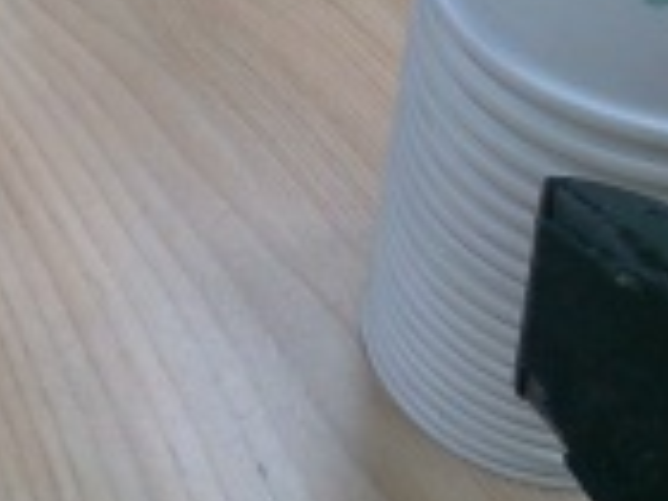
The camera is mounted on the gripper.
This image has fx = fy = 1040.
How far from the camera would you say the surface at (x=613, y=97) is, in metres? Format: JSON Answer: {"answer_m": 0.140}
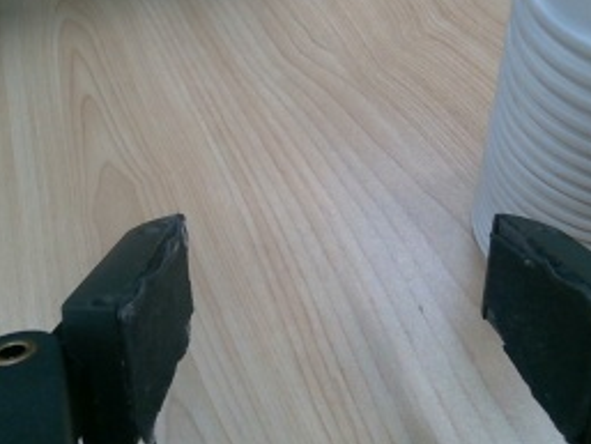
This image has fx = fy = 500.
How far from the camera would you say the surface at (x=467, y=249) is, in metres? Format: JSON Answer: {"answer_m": 0.189}
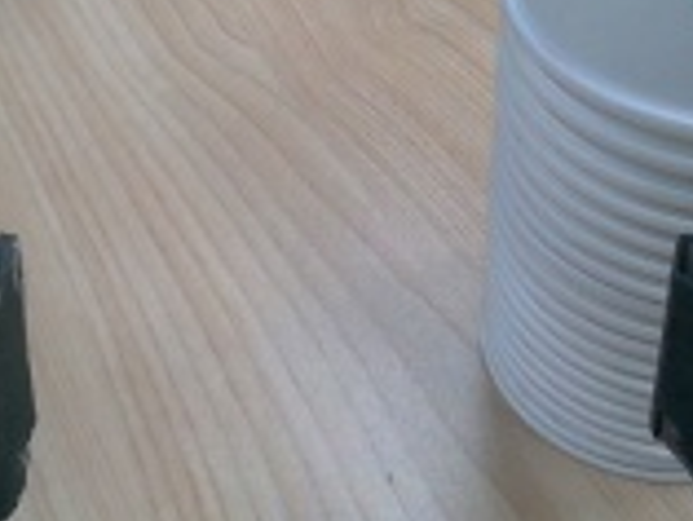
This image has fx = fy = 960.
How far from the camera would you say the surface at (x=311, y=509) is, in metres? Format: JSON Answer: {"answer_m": 0.201}
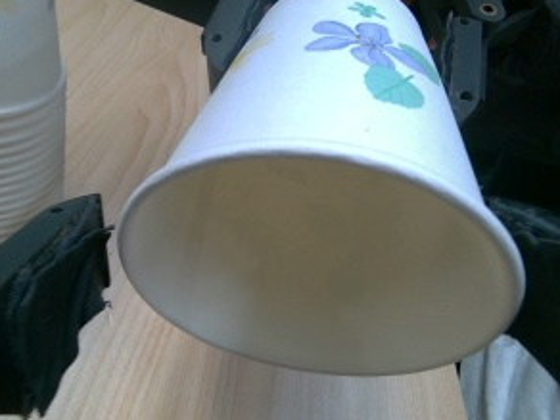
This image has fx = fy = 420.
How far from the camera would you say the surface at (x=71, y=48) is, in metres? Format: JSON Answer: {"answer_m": 0.353}
